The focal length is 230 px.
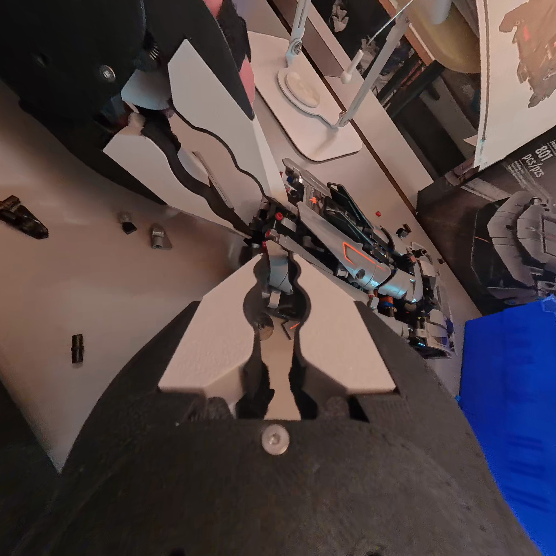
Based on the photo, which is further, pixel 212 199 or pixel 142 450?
pixel 212 199

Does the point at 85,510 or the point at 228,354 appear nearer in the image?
the point at 85,510

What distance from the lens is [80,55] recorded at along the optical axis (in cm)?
9.7

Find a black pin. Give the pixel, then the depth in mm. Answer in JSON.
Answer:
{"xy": [77, 349], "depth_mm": 137}

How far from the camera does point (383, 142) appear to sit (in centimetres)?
45.8

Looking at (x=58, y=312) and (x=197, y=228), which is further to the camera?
(x=197, y=228)

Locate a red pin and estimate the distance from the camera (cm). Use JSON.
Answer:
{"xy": [378, 214], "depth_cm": 35.4}

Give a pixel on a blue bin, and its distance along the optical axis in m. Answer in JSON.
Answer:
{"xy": [511, 421], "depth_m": 0.238}

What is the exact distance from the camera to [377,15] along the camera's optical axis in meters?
1.497

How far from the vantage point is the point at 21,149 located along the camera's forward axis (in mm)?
161

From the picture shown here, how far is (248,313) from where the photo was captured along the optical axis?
9.2 centimetres

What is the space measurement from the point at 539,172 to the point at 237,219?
39.6 centimetres

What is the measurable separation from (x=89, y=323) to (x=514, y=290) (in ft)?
1.757

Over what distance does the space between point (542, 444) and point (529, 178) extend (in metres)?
0.310

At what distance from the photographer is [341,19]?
171.6 cm

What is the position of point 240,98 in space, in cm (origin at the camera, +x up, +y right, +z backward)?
(9.0, -1.9, -11.6)

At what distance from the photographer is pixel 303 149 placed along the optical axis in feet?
1.034

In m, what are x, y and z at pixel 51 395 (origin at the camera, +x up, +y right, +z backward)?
(-0.065, -0.125, -0.129)

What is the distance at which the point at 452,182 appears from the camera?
382 mm

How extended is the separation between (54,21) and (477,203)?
0.469 m
